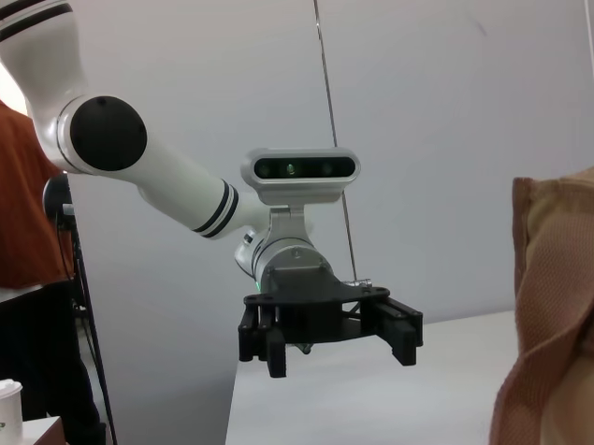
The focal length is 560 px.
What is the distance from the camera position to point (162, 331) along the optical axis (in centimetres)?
85.9

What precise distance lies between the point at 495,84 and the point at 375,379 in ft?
1.596

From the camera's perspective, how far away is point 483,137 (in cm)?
87.0

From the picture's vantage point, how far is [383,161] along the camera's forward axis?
0.862 m

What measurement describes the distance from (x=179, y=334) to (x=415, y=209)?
407 millimetres

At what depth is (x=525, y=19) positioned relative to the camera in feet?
2.808

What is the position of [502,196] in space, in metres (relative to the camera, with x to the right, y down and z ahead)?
(0.319, -0.040, 0.879)

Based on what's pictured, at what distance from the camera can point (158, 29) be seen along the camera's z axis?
0.824 meters

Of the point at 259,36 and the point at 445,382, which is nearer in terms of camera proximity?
the point at 445,382

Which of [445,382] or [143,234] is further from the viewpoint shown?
[143,234]

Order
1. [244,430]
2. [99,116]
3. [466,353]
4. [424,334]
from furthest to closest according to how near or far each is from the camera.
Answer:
[424,334] > [466,353] > [244,430] > [99,116]

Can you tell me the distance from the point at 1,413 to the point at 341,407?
0.828 metres

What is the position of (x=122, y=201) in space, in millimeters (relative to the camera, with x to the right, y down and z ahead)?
(-258, -31, 842)

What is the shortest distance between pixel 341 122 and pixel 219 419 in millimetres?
490

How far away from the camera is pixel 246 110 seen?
843mm

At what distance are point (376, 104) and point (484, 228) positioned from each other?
0.837 ft

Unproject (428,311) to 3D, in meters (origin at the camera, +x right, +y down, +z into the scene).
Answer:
(0.205, 0.139, 0.881)

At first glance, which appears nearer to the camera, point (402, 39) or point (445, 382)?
point (445, 382)

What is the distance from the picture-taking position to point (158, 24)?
82.3 cm

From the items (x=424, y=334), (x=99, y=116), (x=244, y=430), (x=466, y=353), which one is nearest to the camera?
(x=99, y=116)

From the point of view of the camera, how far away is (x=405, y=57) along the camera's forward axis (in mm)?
851

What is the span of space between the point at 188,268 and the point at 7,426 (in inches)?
23.34

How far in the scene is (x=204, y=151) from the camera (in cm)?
84.4
